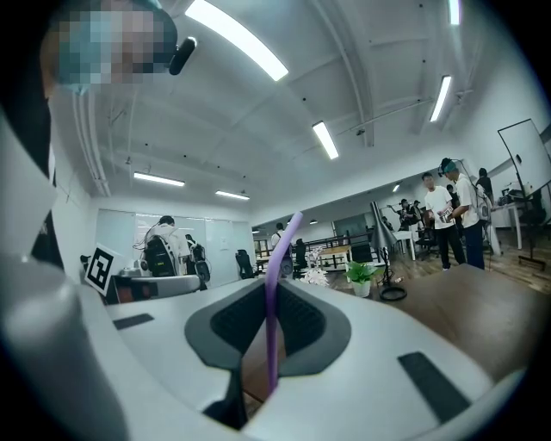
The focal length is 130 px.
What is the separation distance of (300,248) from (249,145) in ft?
10.427

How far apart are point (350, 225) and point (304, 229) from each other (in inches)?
93.59

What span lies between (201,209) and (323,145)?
168.17 inches

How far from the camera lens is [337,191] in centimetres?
380.8

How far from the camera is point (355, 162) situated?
346.6 centimetres

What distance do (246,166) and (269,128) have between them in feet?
5.343

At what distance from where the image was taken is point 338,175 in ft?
12.438

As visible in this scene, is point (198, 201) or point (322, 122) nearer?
point (322, 122)

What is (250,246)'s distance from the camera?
5.559 meters

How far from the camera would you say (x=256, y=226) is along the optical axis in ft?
19.845

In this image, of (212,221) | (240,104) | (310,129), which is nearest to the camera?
(240,104)

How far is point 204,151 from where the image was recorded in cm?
300.4

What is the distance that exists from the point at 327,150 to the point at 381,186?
2060mm

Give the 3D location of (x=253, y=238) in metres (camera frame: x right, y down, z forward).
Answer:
(-1.020, 0.903, 5.918)

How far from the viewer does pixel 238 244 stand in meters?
5.106

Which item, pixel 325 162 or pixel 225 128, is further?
pixel 325 162

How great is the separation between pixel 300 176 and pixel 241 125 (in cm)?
274.8

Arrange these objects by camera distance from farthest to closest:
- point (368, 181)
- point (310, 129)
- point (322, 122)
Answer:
point (368, 181), point (310, 129), point (322, 122)

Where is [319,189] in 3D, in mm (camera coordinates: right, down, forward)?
(1479, -962, 4178)

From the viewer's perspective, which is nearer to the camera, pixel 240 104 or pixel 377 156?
pixel 240 104

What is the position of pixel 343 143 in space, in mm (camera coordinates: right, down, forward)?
(1975, -2177, 3210)

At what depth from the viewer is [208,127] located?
2.371 m

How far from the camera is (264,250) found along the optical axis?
560.1 cm
